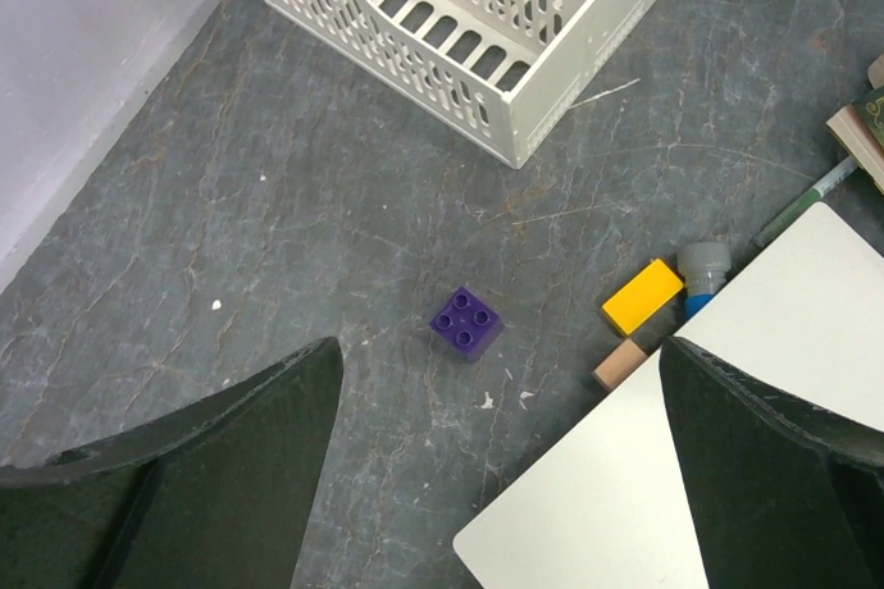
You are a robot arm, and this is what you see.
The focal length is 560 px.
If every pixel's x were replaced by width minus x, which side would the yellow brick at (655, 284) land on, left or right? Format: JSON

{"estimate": "left"}

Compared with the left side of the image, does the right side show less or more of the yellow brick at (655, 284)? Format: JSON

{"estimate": "more"}

